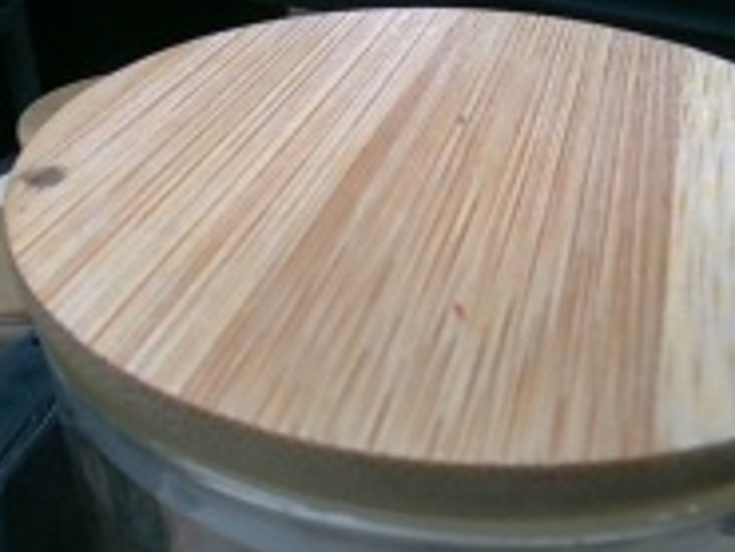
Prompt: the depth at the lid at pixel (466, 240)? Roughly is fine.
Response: around 6 centimetres

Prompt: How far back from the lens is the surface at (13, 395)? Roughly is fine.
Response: around 8 centimetres

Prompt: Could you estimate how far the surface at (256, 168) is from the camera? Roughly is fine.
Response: around 7 centimetres

